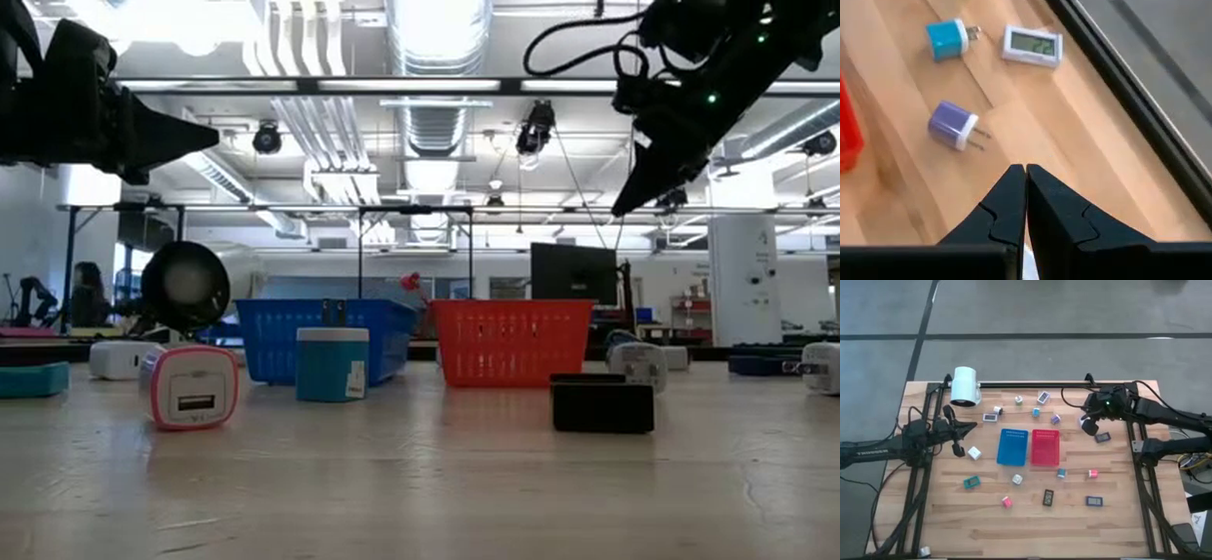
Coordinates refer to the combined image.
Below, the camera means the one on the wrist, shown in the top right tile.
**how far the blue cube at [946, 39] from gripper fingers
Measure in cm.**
The blue cube at [946, 39] is located 22.2 cm from the end effector's fingertips.

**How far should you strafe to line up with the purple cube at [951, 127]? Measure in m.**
Relative to the jaws, the side-to-side position of the purple cube at [951, 127] is 0.052 m left.

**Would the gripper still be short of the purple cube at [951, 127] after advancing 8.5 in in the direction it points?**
no

